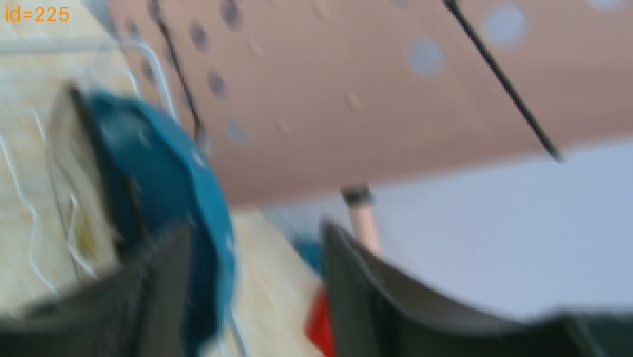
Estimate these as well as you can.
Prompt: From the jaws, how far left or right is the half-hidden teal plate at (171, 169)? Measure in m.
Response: 0.051 m to the left

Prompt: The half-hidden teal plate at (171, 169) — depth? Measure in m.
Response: 0.230 m

